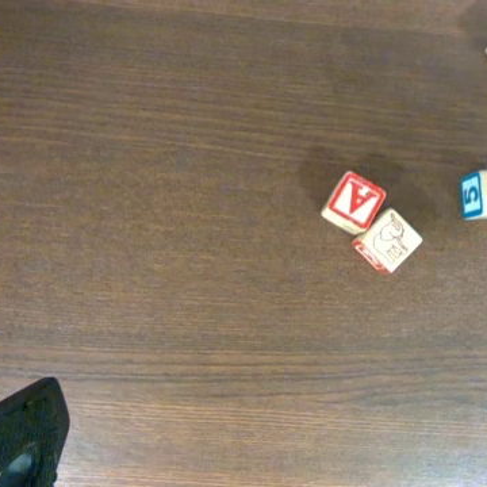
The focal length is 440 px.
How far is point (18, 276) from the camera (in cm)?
30.0
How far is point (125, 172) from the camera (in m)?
0.310
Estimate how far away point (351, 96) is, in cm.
32.4
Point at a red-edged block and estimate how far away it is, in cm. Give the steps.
Location: (352, 209)
Edges: (341, 226), (367, 180)
Size in the image = sqrt((367 - 341)^2 + (226 - 180)^2) = 53 px
Actual size: about 3.4 cm
Distance = focal length * actual size / size in the image = 440 * 3.4 / 53 = 28.2 cm
